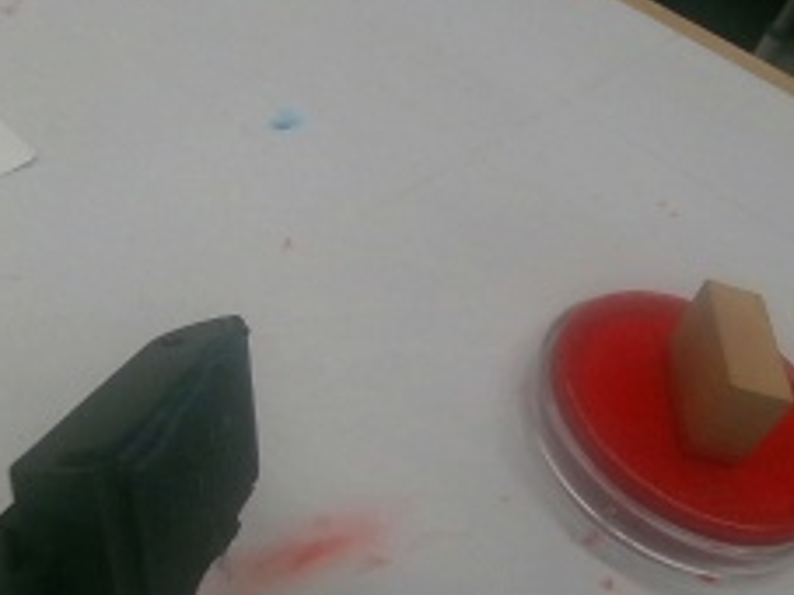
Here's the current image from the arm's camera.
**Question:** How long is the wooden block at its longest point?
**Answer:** 39 millimetres.

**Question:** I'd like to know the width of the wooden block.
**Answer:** 24 millimetres.

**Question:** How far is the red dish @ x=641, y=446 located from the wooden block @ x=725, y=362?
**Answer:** 26 millimetres.

